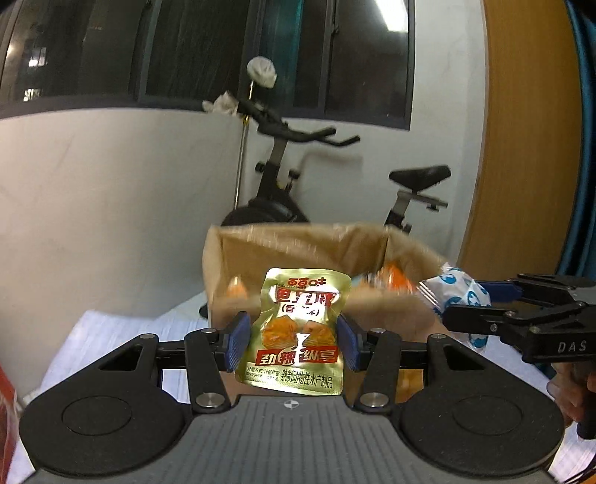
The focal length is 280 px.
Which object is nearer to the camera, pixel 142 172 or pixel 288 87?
pixel 142 172

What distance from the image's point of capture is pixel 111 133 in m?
0.824

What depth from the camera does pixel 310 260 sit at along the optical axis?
0.418 metres

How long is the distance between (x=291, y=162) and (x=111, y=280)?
1.082 m

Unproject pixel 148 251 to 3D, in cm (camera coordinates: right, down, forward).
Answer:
(-65.0, 1.3, 113.1)

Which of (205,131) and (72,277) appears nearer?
(72,277)

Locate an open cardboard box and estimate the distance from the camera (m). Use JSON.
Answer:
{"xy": [261, 253], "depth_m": 0.394}

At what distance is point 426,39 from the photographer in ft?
3.030

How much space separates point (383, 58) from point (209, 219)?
128.6 centimetres

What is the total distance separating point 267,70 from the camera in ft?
4.514

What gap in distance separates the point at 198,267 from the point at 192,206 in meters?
0.345

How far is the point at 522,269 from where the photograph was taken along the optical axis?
21.53 inches

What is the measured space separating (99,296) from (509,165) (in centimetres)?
146.4

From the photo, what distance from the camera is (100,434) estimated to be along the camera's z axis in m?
0.038

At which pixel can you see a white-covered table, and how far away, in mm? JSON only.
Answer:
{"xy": [112, 328], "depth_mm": 457}

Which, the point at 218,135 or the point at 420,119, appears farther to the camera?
the point at 218,135

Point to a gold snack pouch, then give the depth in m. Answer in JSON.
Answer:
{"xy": [298, 328], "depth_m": 0.144}

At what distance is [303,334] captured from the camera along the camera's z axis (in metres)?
0.141

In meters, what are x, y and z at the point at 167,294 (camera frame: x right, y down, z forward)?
(-0.633, 0.229, 1.293)

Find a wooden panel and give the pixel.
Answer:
(522, 149)

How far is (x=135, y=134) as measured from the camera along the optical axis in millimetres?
924

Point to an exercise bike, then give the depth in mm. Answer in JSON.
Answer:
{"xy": [269, 180], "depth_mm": 1225}
